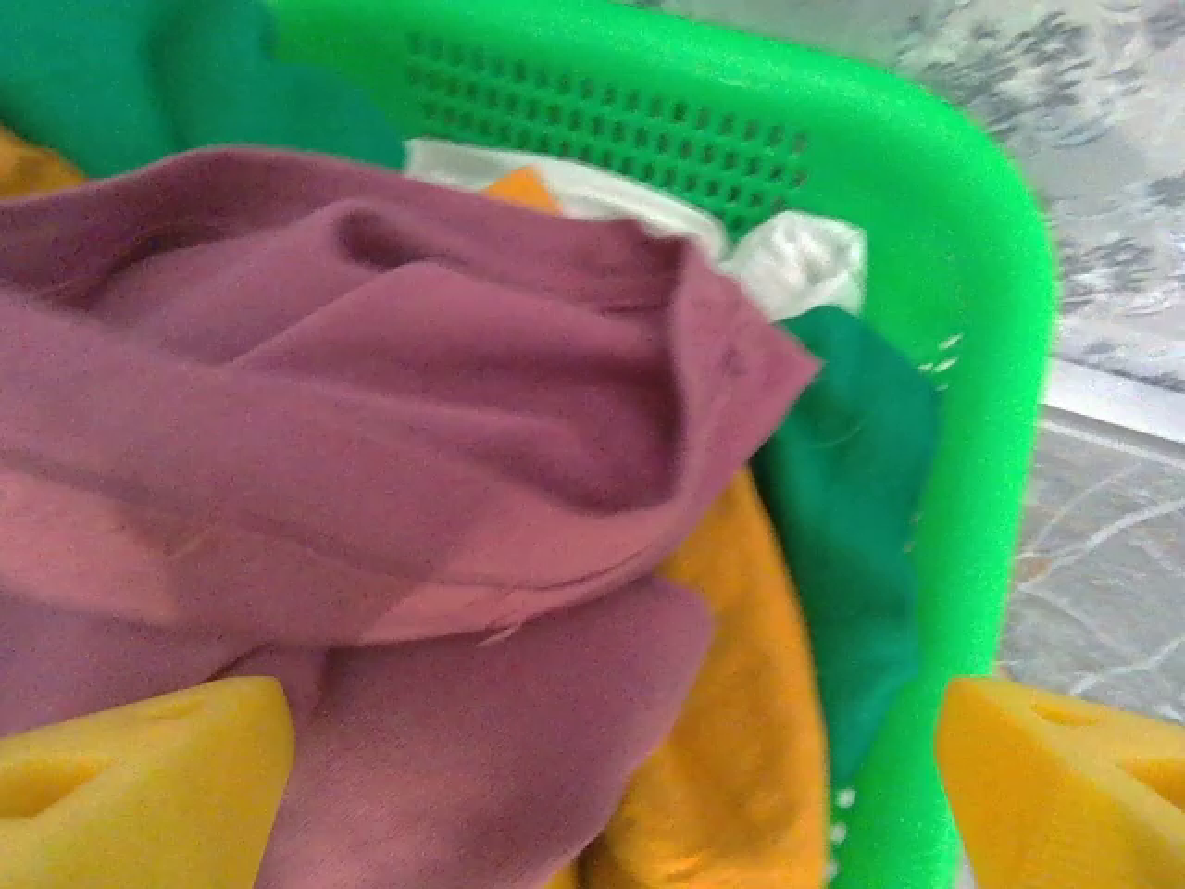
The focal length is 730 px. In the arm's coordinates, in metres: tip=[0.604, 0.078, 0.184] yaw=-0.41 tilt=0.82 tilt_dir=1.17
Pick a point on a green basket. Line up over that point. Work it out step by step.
Green basket: pixel (971, 371)
Where the gripper would land: (613, 721)
Offset right in the image ≈ 0.086 m
Offset up in the image ≈ 0.080 m
Image right, in the arm's axes = (cos(yaw), sin(yaw)) = (cos(-0.41), sin(-0.41)) = (0.917, -0.399)
Image up, in the arm's axes = (-sin(yaw), cos(yaw)) = (0.399, 0.917)
Move = offset right × image right + offset up × image up = 0.086 × (0.917, -0.399) + 0.080 × (0.399, 0.917) = (0.111, 0.039) m
Goal = tip + move = (0.604, 0.078) + (0.111, 0.039) = (0.715, 0.117) m
Length of the move = √(0.111² + 0.039²) = 0.118 m
Already lined up (within 0.02 m)? 0.118 ≥ 0.02, so no
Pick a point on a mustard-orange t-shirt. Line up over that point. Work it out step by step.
Mustard-orange t-shirt: pixel (743, 723)
Where the gripper would land: (613, 721)
Offset right in the image ≈ 0.025 m
Offset up in the image ≈ 0.000 m
Image right, in the arm's axes = (cos(yaw), sin(yaw)) = (cos(-0.41), sin(-0.41)) = (0.917, -0.399)
Image up, in the arm's axes = (-sin(yaw), cos(yaw)) = (0.399, 0.917)
Move = offset right × image right + offset up × image up = 0.025 × (0.917, -0.399) + 0.000 × (0.399, 0.917) = (0.023, -0.010) m
Goal = tip + move = (0.604, 0.078) + (0.023, -0.010) = (0.627, 0.068) m
Length of the move = √(0.023² + (-0.010)²) = 0.025 m
Already lined up (within 0.02 m)? 0.025 ≥ 0.02, so no
